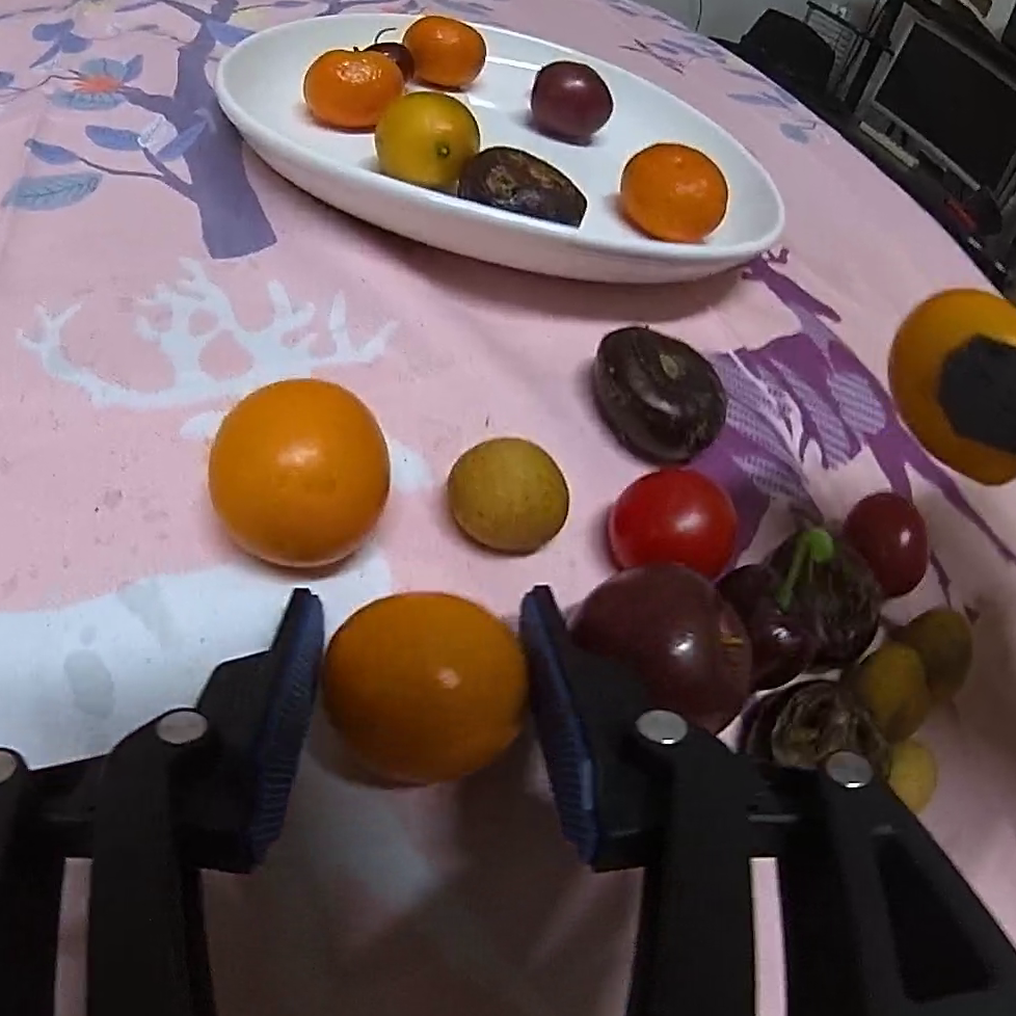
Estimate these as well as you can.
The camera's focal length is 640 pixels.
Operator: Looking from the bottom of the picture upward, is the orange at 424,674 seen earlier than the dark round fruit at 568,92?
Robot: yes
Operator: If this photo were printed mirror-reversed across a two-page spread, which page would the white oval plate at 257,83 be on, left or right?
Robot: right
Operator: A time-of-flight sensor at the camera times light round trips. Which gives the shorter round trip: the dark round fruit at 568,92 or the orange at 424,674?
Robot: the orange
